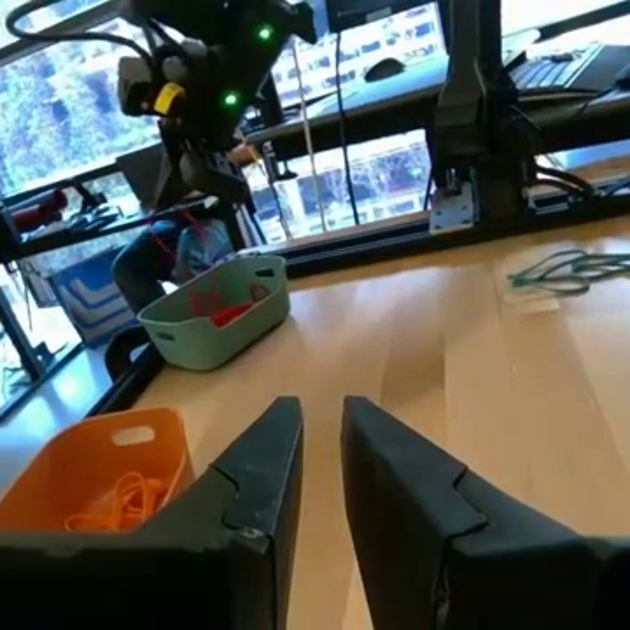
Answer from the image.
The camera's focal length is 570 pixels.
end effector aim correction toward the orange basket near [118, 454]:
Left 12 cm and down 17 cm.
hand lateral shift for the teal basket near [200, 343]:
Left 8 cm.
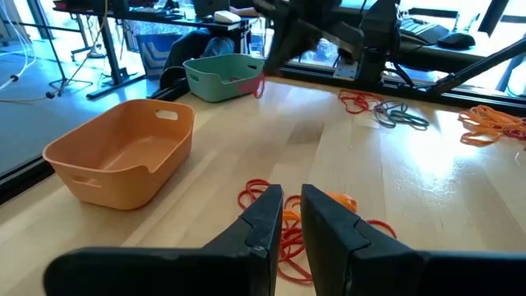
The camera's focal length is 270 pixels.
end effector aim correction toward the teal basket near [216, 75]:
Left 10 cm and up 2 cm.
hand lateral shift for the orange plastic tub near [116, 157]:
Left 20 cm.
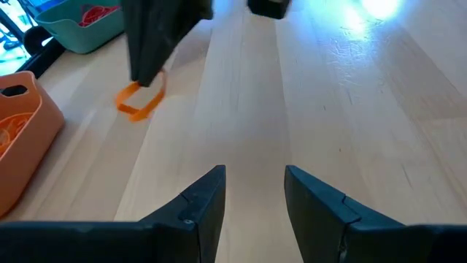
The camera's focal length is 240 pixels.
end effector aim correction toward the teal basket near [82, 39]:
Left 26 cm and up 7 cm.
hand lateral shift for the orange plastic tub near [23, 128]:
Left 21 cm.
